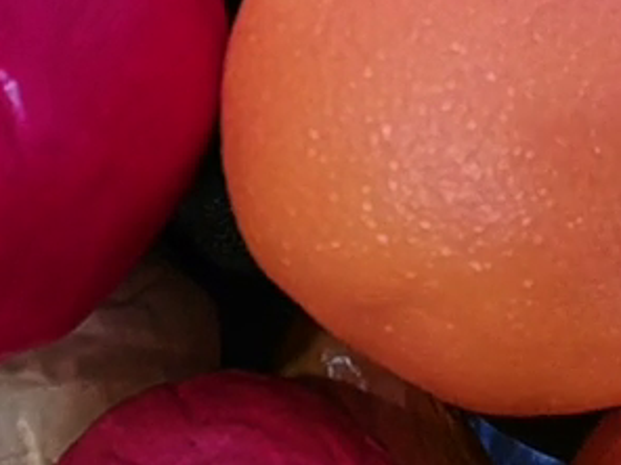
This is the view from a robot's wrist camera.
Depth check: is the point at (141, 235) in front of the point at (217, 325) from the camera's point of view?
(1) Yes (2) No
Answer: 1
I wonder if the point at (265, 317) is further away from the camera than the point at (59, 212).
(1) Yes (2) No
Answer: 1
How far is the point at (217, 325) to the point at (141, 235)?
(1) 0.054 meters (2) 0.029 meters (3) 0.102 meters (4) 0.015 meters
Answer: 1
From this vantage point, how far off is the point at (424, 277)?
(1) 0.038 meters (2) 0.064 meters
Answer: 2
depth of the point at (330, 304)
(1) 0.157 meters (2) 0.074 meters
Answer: 2
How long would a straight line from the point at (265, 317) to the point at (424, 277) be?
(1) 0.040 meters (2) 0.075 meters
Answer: 2
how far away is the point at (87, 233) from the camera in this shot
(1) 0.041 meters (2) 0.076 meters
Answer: 2
